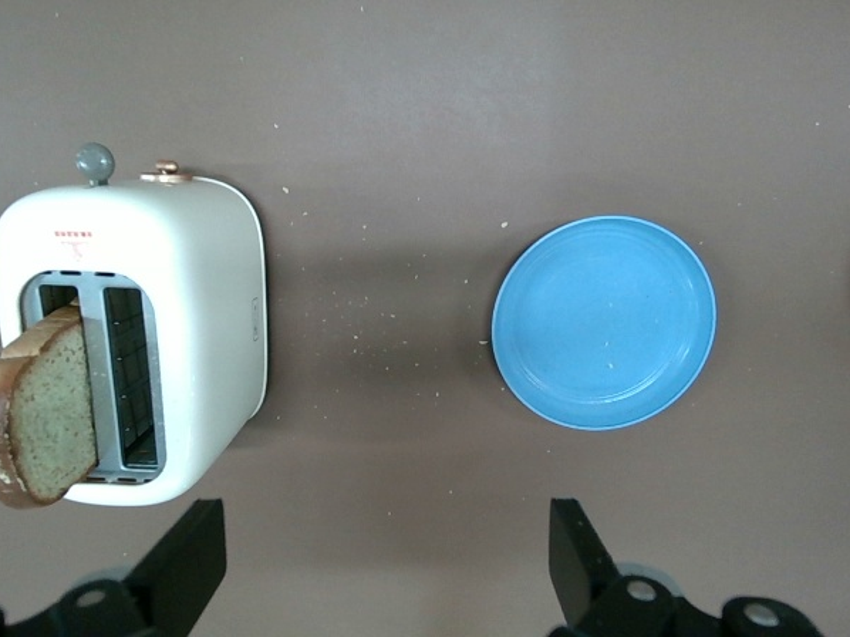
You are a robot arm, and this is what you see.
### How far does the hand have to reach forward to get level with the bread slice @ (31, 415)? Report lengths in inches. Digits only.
5.9

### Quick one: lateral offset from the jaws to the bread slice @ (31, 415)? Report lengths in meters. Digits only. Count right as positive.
-0.216

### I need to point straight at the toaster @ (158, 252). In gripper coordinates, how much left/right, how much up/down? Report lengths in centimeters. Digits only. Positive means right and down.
-15.6, -7.7

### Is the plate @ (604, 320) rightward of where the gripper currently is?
yes

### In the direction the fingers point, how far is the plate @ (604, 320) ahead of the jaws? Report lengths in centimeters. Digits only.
34.4

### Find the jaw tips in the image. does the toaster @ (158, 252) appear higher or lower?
higher

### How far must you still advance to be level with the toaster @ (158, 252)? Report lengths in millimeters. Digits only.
186

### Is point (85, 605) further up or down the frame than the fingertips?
down

